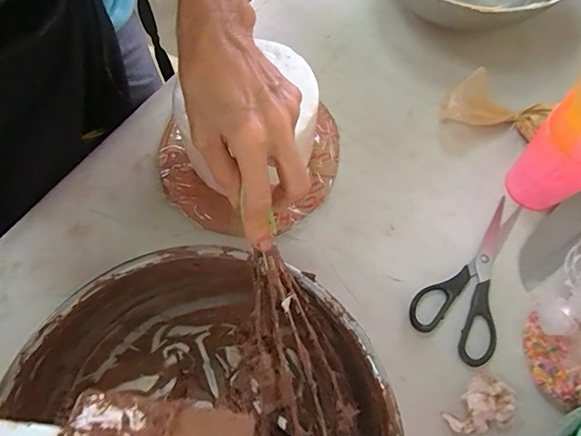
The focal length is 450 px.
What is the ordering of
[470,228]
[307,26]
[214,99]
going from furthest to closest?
[307,26], [470,228], [214,99]

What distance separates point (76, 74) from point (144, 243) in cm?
16.8

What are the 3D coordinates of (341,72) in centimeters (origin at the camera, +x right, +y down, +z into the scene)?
(5.8, -16.8, 50.2)

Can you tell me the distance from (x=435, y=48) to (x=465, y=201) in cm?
20.6

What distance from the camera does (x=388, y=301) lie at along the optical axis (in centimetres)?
42.3

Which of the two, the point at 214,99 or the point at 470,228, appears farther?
the point at 470,228

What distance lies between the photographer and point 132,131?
479 mm

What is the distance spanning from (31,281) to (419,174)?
1.276ft

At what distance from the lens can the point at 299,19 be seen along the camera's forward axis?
53.7 cm

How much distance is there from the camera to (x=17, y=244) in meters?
0.429

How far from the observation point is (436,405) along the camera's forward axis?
1.289ft

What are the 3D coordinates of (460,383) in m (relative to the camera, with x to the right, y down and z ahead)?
(0.140, 0.133, 0.396)

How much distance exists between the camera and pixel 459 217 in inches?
18.02

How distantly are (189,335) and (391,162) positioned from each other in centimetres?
26.1

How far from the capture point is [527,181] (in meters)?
0.430

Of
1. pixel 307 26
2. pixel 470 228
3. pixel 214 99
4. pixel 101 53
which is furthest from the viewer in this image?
pixel 307 26

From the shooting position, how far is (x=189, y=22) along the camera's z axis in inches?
10.44

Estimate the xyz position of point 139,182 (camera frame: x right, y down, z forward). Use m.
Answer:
(-0.154, -0.038, 0.458)

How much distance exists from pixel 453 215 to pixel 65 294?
375 mm

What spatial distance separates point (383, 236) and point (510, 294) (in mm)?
122

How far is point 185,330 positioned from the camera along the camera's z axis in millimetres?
394

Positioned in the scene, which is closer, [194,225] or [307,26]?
[194,225]

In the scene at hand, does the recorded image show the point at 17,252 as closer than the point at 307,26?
Yes
